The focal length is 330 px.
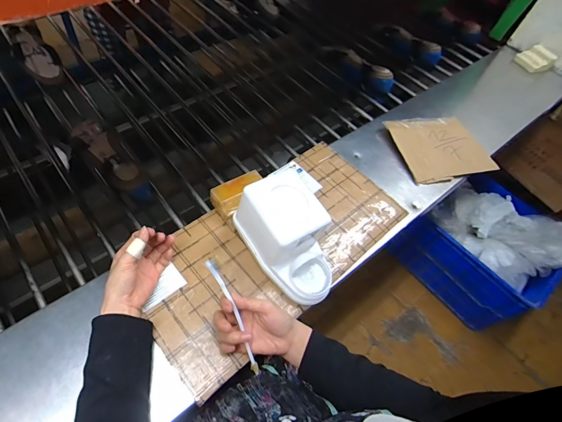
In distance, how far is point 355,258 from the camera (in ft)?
1.938

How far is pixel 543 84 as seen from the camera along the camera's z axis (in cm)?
117.7

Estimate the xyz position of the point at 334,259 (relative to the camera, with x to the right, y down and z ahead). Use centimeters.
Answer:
(9.0, 8.3, 57.8)

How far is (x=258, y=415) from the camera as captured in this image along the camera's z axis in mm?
487

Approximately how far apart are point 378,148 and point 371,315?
882 mm

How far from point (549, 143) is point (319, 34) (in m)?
0.909

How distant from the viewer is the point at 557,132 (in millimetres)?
1237

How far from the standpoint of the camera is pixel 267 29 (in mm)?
1104

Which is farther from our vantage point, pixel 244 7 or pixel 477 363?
pixel 477 363

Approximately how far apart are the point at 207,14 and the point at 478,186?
131.3cm

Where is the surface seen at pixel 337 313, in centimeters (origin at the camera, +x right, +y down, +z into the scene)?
(22.5, 42.1, 138.1)

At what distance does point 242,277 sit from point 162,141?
0.721 metres

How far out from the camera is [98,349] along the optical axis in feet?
1.284

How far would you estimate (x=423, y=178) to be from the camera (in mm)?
738

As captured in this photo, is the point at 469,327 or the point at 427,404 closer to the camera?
the point at 427,404

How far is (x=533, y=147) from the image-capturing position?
1314mm

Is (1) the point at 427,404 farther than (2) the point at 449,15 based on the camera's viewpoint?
No

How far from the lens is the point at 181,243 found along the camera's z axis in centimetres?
54.1

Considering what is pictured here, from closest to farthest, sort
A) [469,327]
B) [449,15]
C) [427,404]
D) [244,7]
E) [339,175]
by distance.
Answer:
[427,404] → [339,175] → [244,7] → [449,15] → [469,327]

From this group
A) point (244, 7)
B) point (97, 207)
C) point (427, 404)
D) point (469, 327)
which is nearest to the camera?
point (427, 404)

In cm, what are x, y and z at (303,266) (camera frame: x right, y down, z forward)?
(3.4, 8.8, 53.2)

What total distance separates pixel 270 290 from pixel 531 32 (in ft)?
3.999

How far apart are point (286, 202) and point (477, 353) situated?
133.0 centimetres
